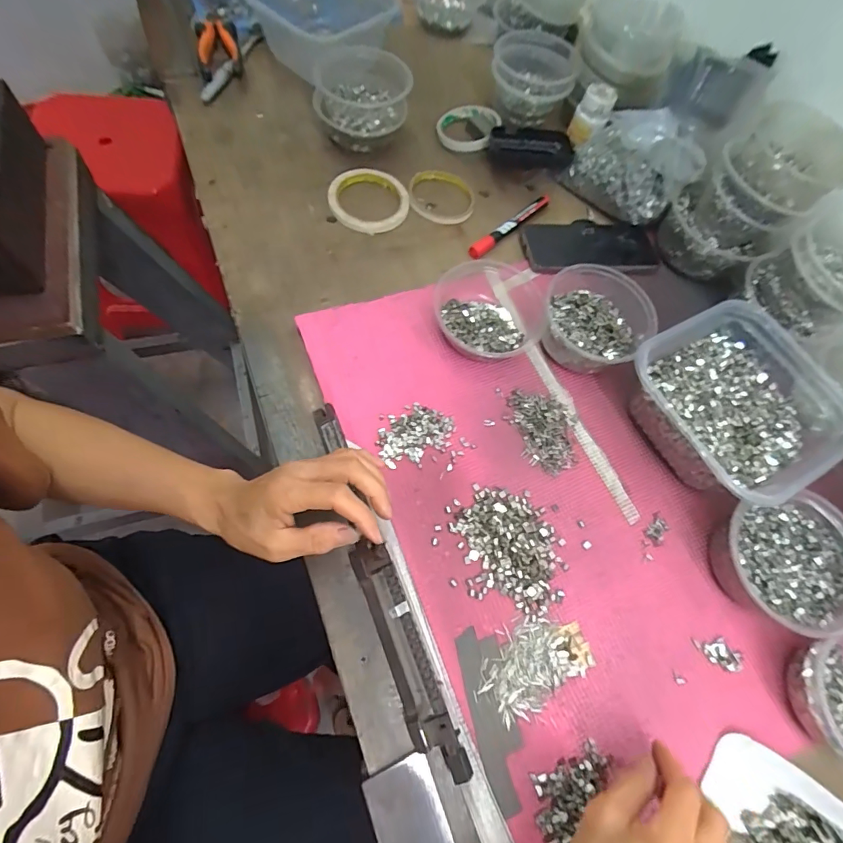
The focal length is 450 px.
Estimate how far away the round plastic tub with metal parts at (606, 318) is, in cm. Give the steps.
Edges: (546, 318), (657, 318)
Physical size parallel to the image plane ≈ 11.6 cm
Apparent size = 657 - 546 = 111 px
Depth = focal length × physical size / apparent size = 450 × 11.6 / 111 = 47.0 cm
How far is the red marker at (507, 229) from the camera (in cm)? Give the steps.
Edges: (469, 256), (549, 199)
Physical size parallel to the image plane ≈ 12.1 cm
Apparent size = √((549 - 469)² + (256 - 199)²) = 98 px
Depth = focal length × physical size / apparent size = 450 × 12.1 / 98 = 55.6 cm
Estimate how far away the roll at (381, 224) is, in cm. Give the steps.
Edges: (327, 201), (410, 201)
Physical size parallel to the image plane ≈ 10.2 cm
Apparent size = 410 - 327 = 83 px
Depth = focal length × physical size / apparent size = 450 × 10.2 / 83 = 55.3 cm
